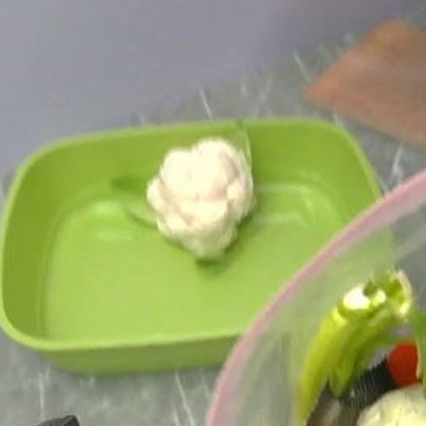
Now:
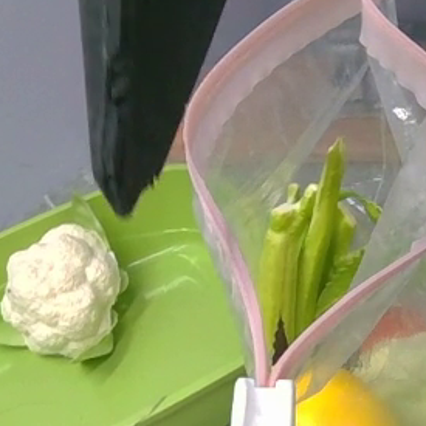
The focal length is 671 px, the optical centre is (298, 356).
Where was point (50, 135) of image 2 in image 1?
[225, 41]
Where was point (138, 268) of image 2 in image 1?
[265, 194]
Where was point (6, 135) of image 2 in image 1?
[191, 31]
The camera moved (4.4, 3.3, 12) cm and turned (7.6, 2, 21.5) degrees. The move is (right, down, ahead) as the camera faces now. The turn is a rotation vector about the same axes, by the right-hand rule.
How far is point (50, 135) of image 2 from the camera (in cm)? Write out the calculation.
In image 1: (225, 41)
Lens distortion: small
Without the rotation = (225, 41) rotated by (-7.6, -2, -21.5) degrees = (116, 190)
Parallax in x = 116 − 50 = 66 px
Pixels from centre = 116 − 298 = -182 px
Depth = (focal length × move right − pixels from centre × move ahead) / parallax = (671 × 4.4 − (-182) × 12) / 66 = (2952.4 − (-2184)) / 66 = 5136.4 / 66 = 77.8 cm
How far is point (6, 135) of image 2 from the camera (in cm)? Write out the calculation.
In image 1: (191, 31)
Lens distortion: small
Without the rotation = (191, 31) rotated by (-7.6, -2, -21.5) degrees = (82, 193)
Parallax in x = 82 − 6 = 76 px
Pixels from centre = 82 − 298 = -216 px
Depth = (focal length × move right − pixels from centre × move ahead) / parallax = (671 × 4.4 − (-216) × 12) / 76 = (2952.4 − (-2592)) / 76 = 5544.4 / 76 = 73.0 cm
